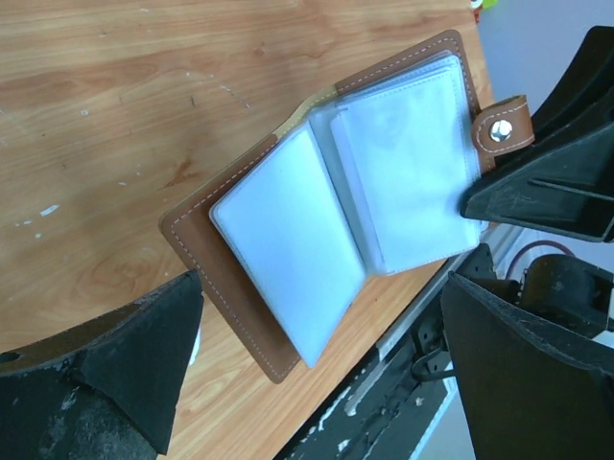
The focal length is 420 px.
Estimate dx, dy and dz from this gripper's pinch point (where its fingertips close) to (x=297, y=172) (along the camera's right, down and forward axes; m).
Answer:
(-0.009, -0.042, 0.020)

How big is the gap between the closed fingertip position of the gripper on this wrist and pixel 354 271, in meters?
0.059

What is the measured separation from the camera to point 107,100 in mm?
229

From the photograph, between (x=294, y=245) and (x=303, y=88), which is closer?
(x=294, y=245)

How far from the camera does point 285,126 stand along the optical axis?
168mm

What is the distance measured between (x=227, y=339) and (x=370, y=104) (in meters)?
0.177

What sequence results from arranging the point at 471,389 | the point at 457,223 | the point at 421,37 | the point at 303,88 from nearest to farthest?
the point at 471,389 → the point at 457,223 → the point at 303,88 → the point at 421,37

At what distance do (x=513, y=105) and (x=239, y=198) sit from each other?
124 millimetres

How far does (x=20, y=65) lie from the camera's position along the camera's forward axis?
20.3cm

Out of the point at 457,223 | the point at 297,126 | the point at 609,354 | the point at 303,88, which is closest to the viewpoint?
the point at 609,354

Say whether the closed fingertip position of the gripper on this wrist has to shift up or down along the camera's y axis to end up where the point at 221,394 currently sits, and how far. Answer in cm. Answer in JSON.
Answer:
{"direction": "down", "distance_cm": 8.6}

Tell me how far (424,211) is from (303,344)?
3.33 inches

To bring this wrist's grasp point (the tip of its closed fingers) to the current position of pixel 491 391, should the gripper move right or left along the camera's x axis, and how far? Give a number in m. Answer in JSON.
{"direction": "right", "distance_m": 0.041}

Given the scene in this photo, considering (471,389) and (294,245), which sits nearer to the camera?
(471,389)

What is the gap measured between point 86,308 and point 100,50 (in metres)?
0.138

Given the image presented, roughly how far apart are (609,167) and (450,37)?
107 millimetres

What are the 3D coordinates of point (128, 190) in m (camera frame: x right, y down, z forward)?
(-0.099, -0.022, 0.233)

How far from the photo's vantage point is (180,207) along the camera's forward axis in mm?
144

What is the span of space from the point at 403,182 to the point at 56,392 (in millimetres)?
156

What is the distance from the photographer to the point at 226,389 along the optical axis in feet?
0.882

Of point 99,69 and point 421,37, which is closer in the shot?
point 99,69

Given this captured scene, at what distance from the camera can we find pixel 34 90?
0.676 feet

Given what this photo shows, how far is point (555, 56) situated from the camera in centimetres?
56.2

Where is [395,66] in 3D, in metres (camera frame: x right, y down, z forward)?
(0.038, -0.070, 0.175)

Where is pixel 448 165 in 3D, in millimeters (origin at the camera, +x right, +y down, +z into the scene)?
(66, -30, 189)

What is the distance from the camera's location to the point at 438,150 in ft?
0.608

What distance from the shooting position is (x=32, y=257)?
0.662ft
